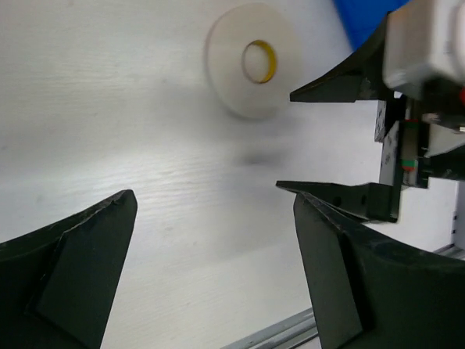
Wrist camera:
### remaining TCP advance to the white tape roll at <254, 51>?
7.9 inches

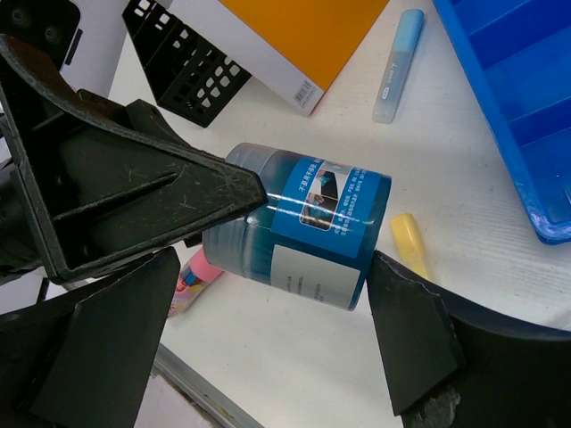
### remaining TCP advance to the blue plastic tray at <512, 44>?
8.6 inches

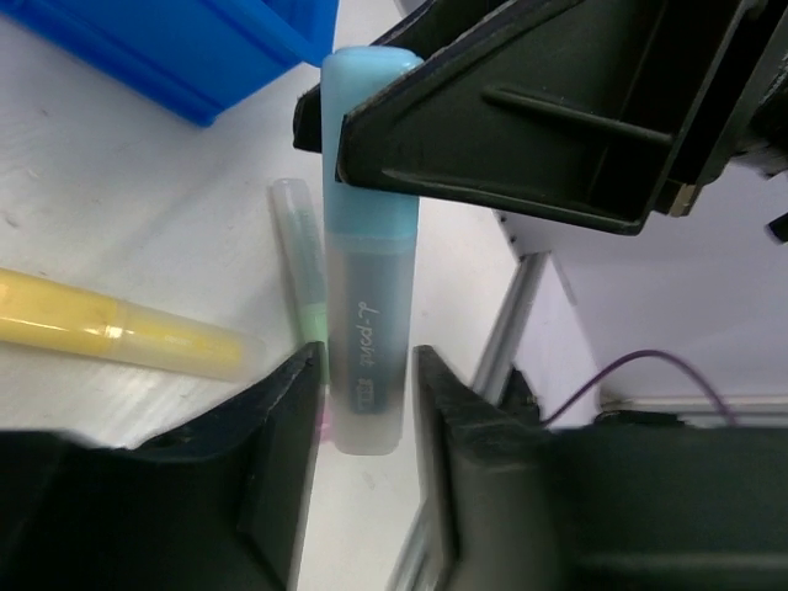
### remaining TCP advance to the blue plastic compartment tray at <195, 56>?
4.8 inches

